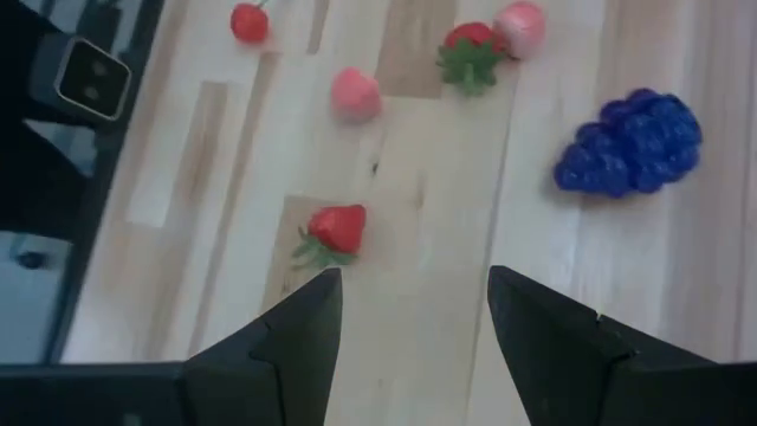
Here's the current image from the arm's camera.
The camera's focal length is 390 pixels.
(1) Suppose the left side of the image were blacked out. Would the red cherry at (x=256, y=18) be hidden?
Solution: Yes
(2) Which side of the frame should the arm head for if it wants to avoid the red cherry at (x=256, y=18): left or right?
Solution: Right
